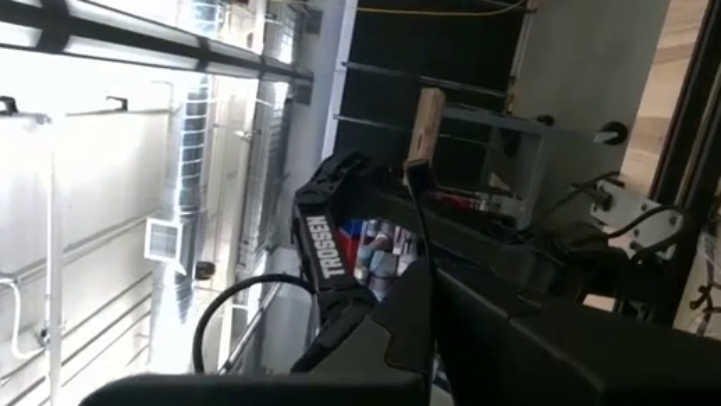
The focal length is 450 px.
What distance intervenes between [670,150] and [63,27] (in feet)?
6.13

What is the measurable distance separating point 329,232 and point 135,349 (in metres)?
4.25

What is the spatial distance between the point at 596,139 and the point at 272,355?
4.48m

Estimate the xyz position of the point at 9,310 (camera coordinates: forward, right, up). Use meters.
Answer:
(2.707, -2.027, -0.624)

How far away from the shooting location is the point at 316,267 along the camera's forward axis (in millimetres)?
408

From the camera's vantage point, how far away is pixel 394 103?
4546 millimetres

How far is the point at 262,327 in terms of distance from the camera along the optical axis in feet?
17.88

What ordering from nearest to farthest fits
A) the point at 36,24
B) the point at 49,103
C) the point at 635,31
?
1. the point at 36,24
2. the point at 635,31
3. the point at 49,103

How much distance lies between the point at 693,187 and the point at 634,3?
94.86 inches

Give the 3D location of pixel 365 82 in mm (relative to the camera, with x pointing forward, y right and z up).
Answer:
(4563, 57, 1219)

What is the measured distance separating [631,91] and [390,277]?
1.58 meters

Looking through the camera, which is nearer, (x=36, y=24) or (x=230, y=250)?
(x=36, y=24)

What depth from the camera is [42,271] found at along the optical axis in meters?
2.89

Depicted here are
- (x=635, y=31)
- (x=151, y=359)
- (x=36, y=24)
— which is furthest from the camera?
(x=151, y=359)

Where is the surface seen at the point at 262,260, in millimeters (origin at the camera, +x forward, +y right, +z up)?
(5460, -1160, -690)

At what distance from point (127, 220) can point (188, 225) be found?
0.45 m

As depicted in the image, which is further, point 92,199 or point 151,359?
point 151,359

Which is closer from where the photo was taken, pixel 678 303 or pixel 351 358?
pixel 351 358

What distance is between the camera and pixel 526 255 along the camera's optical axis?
17.69 inches

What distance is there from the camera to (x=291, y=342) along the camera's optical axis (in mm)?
5440

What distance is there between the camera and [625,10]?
2360mm

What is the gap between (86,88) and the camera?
9.640ft

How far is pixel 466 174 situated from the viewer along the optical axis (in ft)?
12.06
